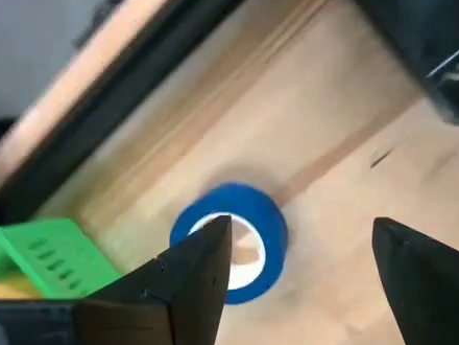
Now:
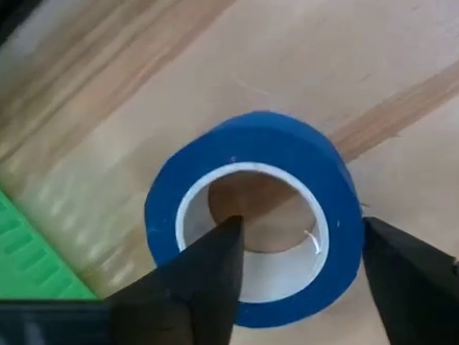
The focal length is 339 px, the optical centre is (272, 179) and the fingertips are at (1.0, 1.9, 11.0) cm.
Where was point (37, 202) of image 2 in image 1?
[106, 242]
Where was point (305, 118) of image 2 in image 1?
[255, 184]
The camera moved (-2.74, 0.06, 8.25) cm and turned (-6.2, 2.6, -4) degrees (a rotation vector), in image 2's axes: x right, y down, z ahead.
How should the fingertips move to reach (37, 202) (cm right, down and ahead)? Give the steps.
In image 1: (106, 242)
Lens distortion: small
Without the rotation = (106, 242) rotated by (6.2, -2.6, 4) degrees = (86, 193)
Disparity in x = 86 - 37 = 49 px
Pixels from centre = 86 - 272 = -186 px
Depth = (focal length · move right - pixels from centre · move ahead) / disparity = (339 · (-2.74) - (-186) · 8.25) / 49 = (-928.86 - (-1534.5)) / 49 = 605.64 / 49 = 12.4 cm
Right of the camera ≈ -8.8 cm
Down from the camera ≈ 0.8 cm
Offset = (right, down, depth) - fingertips = (-8.8, 0.8, 12.4) - (1.0, 1.9, 11.0) = (-9.8, -1.1, 1.4) cm
Between the fingers? no
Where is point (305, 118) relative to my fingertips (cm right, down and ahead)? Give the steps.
In image 1: (255, 184)
Lens distortion: small
Without the rotation = (255, 184) rotated by (6.2, -2.6, 4) degrees = (240, 145)
Disparity in x = 240 - 305 = -65 px
Pixels from centre = 240 - 272 = -32 px
Depth = (focal length · move right - pixels from centre · move ahead) / disparity = (339 · (-2.74) - (-32) · 8.25) / (-65) = (-928.86 - (-264)) / (-65) = -664.86 / (-65) = 10.2 cm
Right of the camera = (x - centre x) · depth / focal length = (305 - 272) · 10.2 / 339 = 1.0 cm
Down from the camera = (y - centre y) · depth / focal length = (118 - 179) · 10.2 / 339 = -1.8 cm
Offset = (right, down, depth) - fingertips = (1.0, -1.8, 10.2) - (1.0, 1.9, 11.0) = (0.0, -3.7, -0.8) cm
Between the fingers? no
